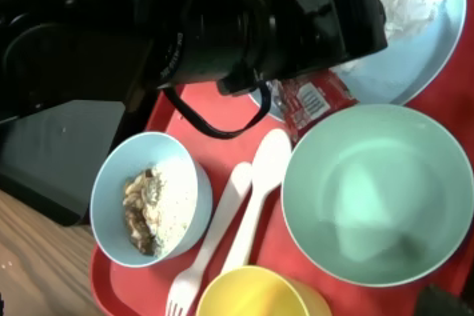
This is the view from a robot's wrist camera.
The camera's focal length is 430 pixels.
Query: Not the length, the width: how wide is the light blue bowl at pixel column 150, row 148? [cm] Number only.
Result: 11
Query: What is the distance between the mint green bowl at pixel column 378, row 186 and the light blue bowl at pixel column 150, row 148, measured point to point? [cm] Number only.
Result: 20
